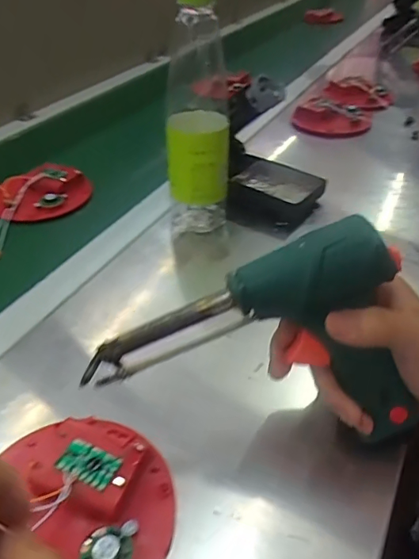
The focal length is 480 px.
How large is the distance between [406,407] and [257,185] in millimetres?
350

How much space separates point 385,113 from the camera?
2.676ft

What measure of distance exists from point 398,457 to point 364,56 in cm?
99.5

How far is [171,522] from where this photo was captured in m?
0.28

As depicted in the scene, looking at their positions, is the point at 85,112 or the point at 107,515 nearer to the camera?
the point at 107,515

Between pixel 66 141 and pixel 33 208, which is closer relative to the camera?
pixel 33 208

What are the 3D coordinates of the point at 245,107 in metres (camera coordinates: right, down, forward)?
(0.040, -0.191, 0.534)

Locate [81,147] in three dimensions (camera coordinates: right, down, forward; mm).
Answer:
(-199, -205, 739)

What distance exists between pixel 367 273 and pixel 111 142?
0.54 metres

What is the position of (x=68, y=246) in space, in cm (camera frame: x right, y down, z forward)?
(-17.0, -3.9, 57.3)

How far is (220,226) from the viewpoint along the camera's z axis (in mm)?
542

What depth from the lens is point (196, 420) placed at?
0.40m

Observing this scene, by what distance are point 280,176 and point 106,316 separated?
28.9cm

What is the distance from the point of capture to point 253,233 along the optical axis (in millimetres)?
558

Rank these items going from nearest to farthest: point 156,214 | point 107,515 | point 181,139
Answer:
point 107,515 → point 181,139 → point 156,214

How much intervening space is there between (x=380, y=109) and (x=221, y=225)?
1.512 feet

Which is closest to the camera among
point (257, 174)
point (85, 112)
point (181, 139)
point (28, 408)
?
point (28, 408)

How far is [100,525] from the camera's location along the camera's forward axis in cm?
26.7

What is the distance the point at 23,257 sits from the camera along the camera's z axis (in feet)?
1.85

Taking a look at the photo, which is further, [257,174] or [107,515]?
[257,174]

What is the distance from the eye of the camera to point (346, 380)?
299 millimetres

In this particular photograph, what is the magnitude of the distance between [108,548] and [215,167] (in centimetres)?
35.0

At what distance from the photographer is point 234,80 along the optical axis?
0.94 meters
